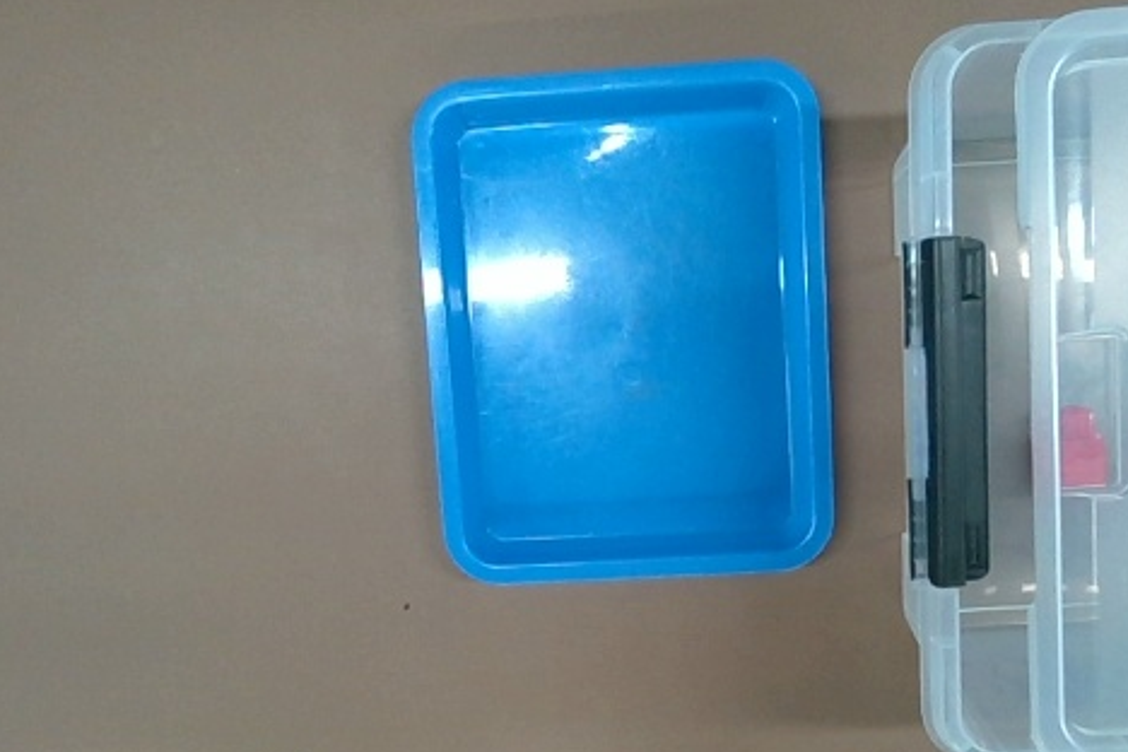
### Give your best guess for how wide the blue plastic tray is. Round it.
26 centimetres

### Let me know the depth of the blue plastic tray. Round it.
63 centimetres

